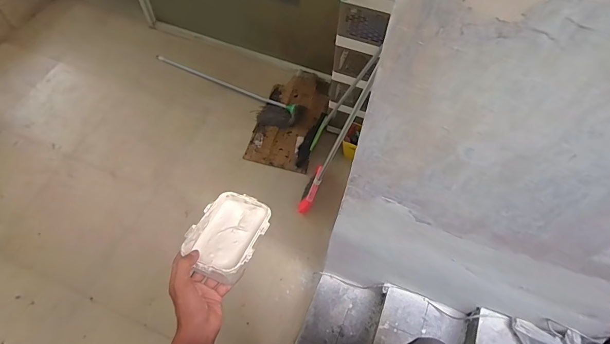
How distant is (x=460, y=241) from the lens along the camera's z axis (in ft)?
4.068

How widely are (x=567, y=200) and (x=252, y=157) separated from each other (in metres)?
1.677

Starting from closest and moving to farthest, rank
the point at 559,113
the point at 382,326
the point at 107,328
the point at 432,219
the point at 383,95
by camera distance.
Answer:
the point at 559,113 → the point at 383,95 → the point at 432,219 → the point at 382,326 → the point at 107,328

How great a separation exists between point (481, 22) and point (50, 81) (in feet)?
8.683

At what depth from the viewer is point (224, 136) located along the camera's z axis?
2.190 m

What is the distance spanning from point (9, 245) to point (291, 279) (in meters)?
1.422

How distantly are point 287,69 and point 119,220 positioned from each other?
135.8cm

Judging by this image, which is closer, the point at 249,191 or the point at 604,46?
the point at 604,46

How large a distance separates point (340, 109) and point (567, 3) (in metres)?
1.536

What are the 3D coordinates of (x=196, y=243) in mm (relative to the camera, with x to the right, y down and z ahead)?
(-172, 113, 549)

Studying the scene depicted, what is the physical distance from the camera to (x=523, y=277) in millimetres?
1112

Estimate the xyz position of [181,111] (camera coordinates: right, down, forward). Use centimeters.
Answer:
(-82.3, -40.2, 230.4)

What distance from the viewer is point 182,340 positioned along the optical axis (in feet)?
1.481

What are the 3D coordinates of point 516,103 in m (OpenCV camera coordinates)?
(0.299, -0.097, 0.490)

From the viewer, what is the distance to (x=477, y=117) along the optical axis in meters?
0.538

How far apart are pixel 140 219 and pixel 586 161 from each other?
187.5cm

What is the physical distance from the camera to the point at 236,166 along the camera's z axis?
2.091 metres

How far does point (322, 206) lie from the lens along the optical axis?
1823 millimetres

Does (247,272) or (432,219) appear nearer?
(432,219)

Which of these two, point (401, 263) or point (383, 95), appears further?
point (401, 263)

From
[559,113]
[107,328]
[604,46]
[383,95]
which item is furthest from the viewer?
[107,328]

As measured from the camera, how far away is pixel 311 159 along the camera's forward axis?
6.667ft

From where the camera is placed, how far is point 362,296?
150.1cm
